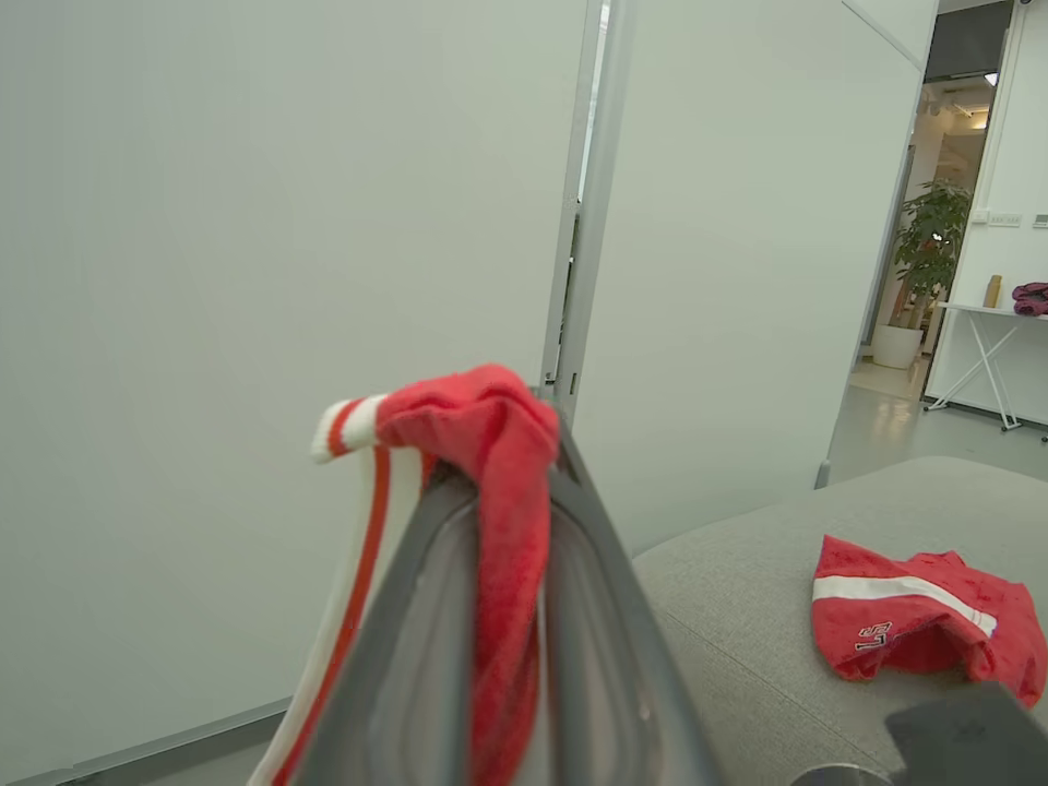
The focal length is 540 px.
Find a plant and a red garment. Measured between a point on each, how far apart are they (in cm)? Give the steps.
Plant: at (936, 211), depth ≈ 394.2 cm
Red garment: at (921, 615), depth ≈ 40.7 cm
Gap across the image ≈ 332.4 cm
Depth gap = 394.2 - 40.7 = 353.5 cm
Straight-line distance = sqrt(gap across the image^2 + depth gap^2) = sqrt(332.4^2 + 353.5^2) = 485.2 cm
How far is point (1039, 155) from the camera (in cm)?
311.7
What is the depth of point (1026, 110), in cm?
314.6
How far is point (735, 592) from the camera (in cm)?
55.3
